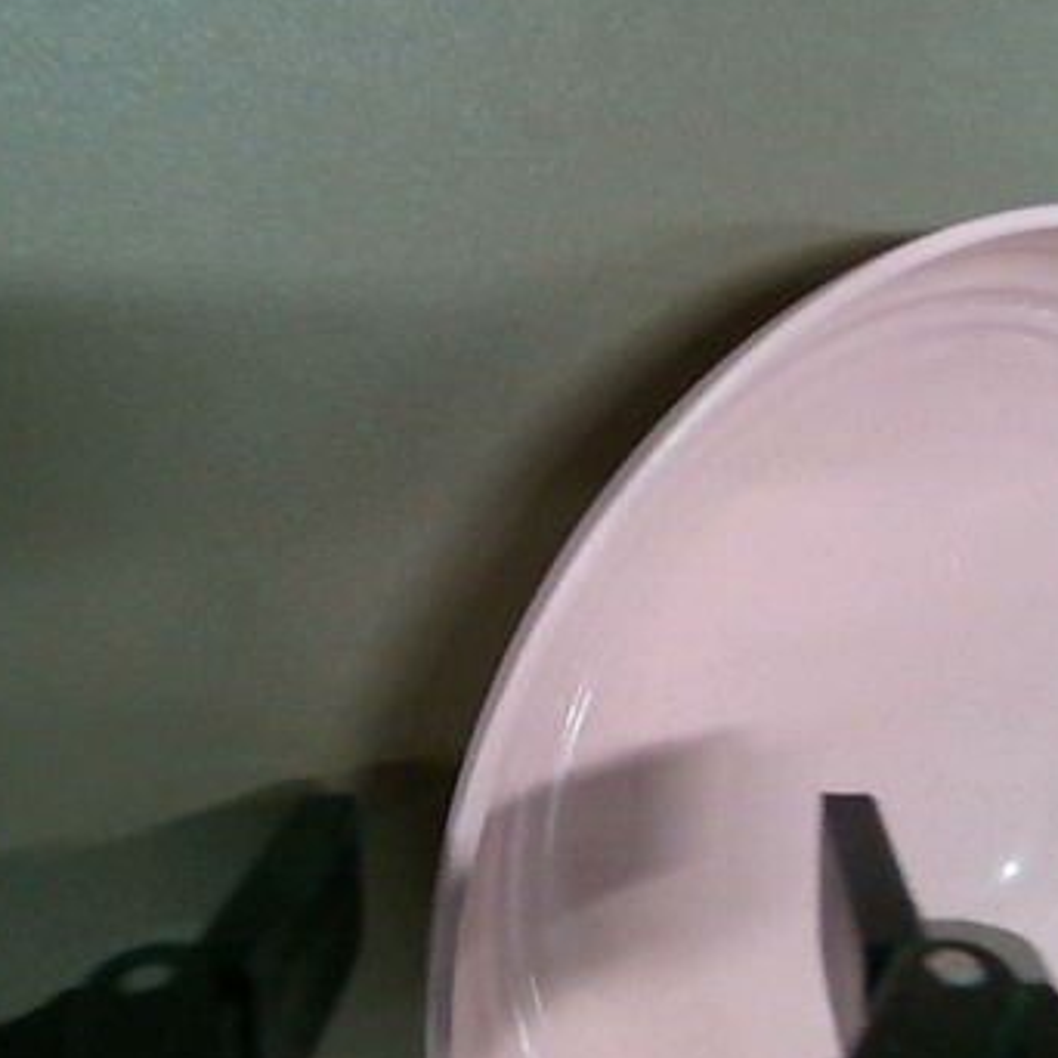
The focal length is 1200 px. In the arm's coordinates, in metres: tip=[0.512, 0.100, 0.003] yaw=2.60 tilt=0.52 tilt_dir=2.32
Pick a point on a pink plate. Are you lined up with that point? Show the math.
Pink plate: pixel (1006, 552)
Where the gripper would land: (556, 814)
Offset right in the picture ≈ 0.087 m
Offset up in the picture ≈ 0.022 m
Picture right, in the arm's axes = (cos(yaw), sin(yaw)) = (cos(2.60), sin(2.60)) = (-0.857, 0.516)
Picture up, in the arm's axes = (-sin(yaw), cos(yaw)) = (-0.516, -0.857)
Move = offset right × picture right + offset up × picture up = 0.087 × (-0.857, 0.516) + 0.022 × (-0.516, -0.857) = (-0.086, 0.026) m
Target = tip + move = (0.512, 0.100) + (-0.086, 0.026) = (0.426, 0.126) m
Distance to move = √((-0.086)² + 0.026²) = 0.090 m
Lined up (within 0.02 m)? 0.090 ≥ 0.02, so no
